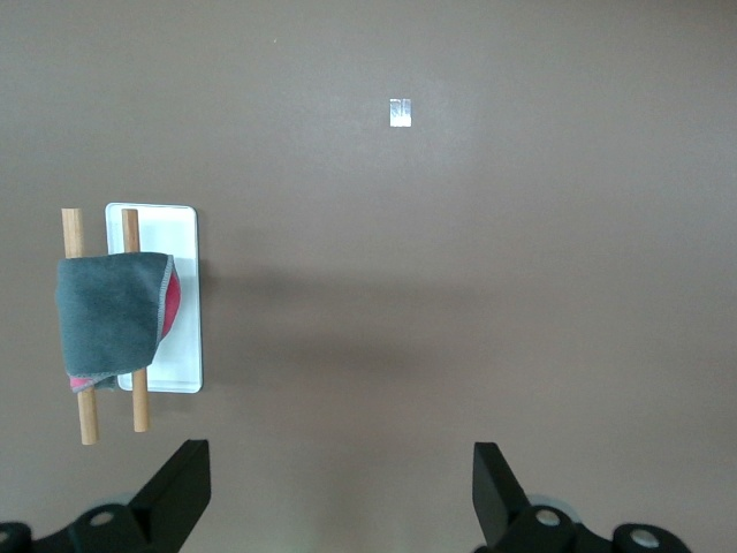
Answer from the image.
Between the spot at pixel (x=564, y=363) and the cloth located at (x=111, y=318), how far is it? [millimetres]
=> 532
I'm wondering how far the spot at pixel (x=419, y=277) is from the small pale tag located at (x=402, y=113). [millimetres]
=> 195
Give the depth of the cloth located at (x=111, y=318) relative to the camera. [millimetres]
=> 430
